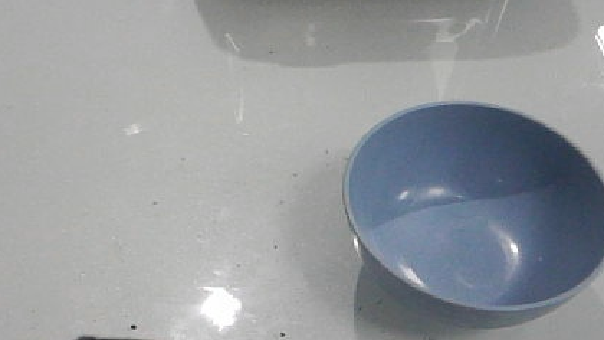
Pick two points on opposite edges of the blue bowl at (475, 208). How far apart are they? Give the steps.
Physical span ~ 13.3 cm
Opposite edges: (360, 141), (592, 277)
Apparent span = sqrt((592 - 360)**2 + (277 - 141)**2) = 269 px
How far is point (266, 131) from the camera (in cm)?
45.7
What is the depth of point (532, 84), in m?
0.488
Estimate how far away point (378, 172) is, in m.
0.393
